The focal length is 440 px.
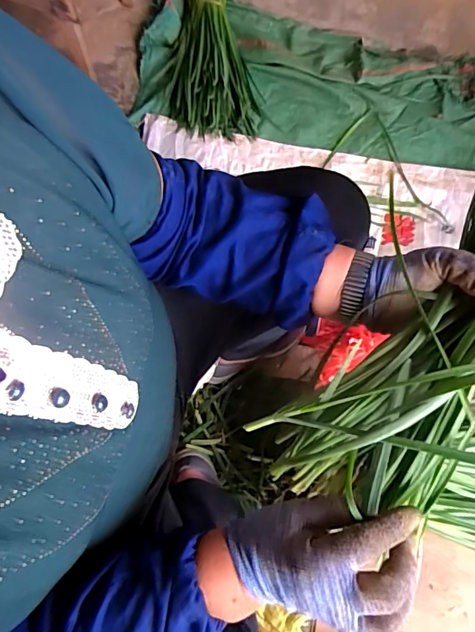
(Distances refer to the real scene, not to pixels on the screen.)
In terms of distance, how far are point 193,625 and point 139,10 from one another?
53.26 inches

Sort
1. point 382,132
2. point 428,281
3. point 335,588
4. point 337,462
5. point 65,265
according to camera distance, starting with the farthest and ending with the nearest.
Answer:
1. point 382,132
2. point 337,462
3. point 428,281
4. point 335,588
5. point 65,265

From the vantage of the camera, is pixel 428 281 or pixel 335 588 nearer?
pixel 335 588

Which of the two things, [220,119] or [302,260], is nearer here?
[302,260]

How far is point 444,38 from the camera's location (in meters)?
1.062

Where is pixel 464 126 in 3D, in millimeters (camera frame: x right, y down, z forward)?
(536, -449, 1026)

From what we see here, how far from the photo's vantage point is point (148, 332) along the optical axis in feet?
1.141

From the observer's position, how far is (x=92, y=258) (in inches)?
11.41

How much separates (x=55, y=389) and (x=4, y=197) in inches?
4.61

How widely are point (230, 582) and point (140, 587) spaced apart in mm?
71

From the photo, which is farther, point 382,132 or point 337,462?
point 382,132

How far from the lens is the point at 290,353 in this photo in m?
0.914

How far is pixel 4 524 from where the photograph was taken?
244 millimetres

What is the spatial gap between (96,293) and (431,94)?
109.0 centimetres

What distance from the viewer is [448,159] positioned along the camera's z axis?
1.022 meters

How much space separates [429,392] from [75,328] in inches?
10.25

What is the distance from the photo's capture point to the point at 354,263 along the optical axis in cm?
40.7

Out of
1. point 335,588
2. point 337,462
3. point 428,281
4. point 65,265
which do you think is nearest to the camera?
point 65,265

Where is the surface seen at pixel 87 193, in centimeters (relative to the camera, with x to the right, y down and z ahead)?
(-9.5, -7.7, 27.8)

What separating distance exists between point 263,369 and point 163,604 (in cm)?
58.1

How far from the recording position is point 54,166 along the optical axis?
0.253 metres

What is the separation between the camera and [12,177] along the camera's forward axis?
0.236 meters

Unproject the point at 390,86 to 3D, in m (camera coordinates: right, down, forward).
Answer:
(0.374, -0.561, 1.062)
